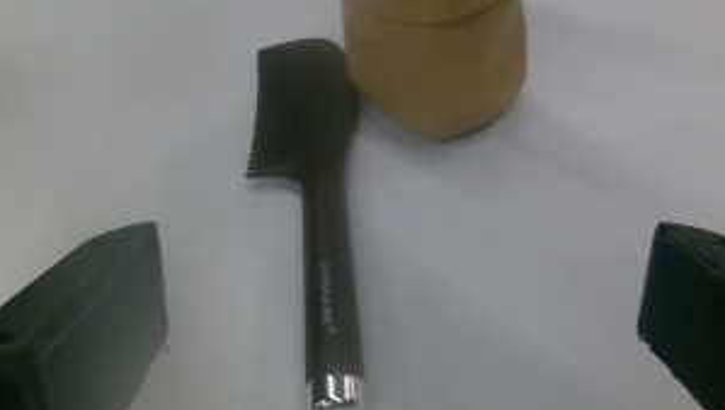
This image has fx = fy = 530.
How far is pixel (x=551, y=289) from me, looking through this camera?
18.9 centimetres
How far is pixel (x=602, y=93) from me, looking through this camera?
24.9 centimetres
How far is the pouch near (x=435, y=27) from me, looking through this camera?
20.0 centimetres
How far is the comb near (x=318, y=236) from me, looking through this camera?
19.9 centimetres
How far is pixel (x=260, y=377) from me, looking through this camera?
18.3 centimetres
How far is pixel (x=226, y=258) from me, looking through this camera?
21.7 centimetres
